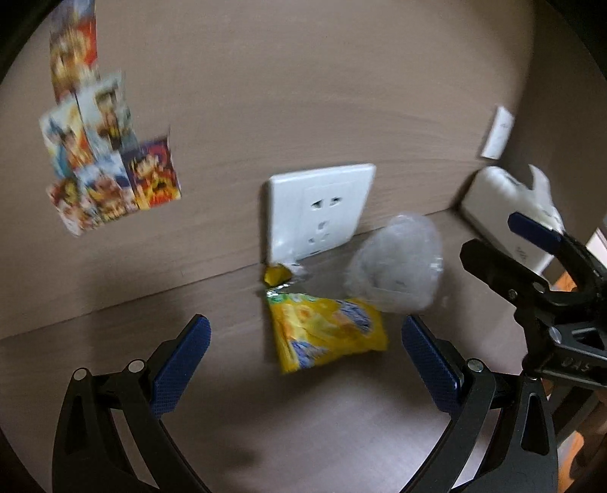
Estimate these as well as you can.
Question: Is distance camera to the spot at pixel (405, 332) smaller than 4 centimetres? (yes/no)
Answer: no

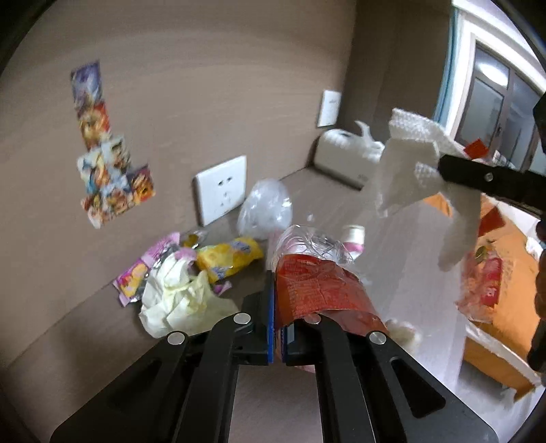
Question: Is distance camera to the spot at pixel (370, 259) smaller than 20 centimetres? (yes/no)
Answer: no

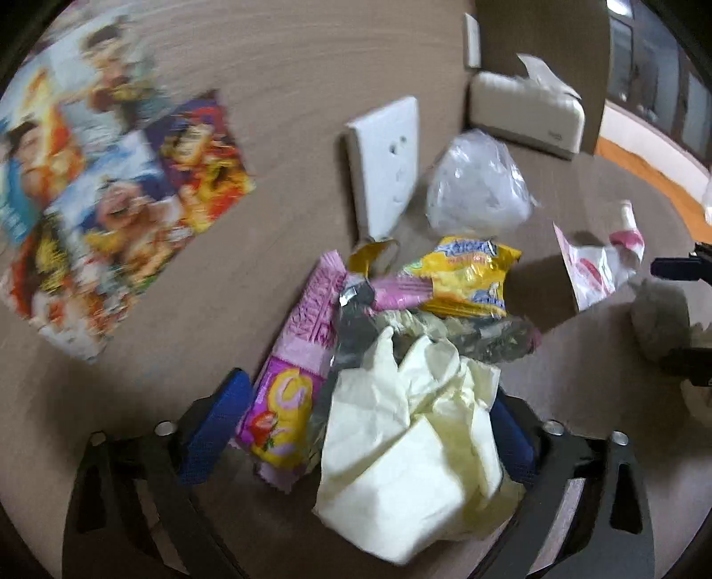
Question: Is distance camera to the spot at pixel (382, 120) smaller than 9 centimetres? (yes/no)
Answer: no

